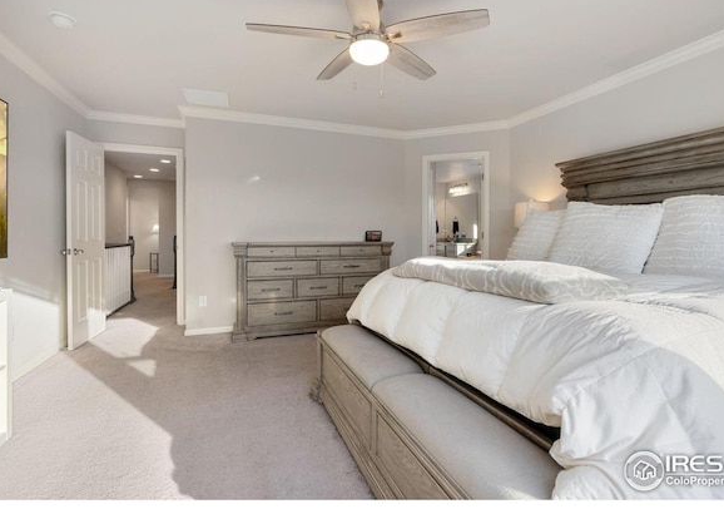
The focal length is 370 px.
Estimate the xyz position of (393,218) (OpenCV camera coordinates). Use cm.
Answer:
(43, -47, 483)

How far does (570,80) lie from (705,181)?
4.37 ft

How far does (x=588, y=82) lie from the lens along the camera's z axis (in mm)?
3108

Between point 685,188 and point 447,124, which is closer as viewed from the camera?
point 685,188

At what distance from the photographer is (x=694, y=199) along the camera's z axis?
1.99m

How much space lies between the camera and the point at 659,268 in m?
1.99

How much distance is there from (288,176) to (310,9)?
7.54 feet

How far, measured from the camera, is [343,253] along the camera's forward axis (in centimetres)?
413

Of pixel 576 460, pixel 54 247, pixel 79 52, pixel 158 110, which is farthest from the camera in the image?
pixel 158 110

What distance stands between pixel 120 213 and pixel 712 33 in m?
8.27

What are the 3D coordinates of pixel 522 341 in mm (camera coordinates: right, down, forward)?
(505, 271, 1142)

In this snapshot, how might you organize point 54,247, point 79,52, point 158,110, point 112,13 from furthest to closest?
point 158,110, point 54,247, point 79,52, point 112,13

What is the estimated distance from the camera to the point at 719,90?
2384 millimetres

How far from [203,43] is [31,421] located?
2.53 meters

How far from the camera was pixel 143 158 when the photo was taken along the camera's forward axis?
224 inches

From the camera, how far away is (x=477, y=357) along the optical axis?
127 cm

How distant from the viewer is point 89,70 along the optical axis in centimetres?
303

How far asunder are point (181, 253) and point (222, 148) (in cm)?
141

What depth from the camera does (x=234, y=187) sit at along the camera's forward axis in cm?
414

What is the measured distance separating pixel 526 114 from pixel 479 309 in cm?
334

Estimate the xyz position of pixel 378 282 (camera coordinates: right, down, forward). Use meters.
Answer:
(0.11, 0.17, 2.31)

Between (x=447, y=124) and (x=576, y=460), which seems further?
(x=447, y=124)
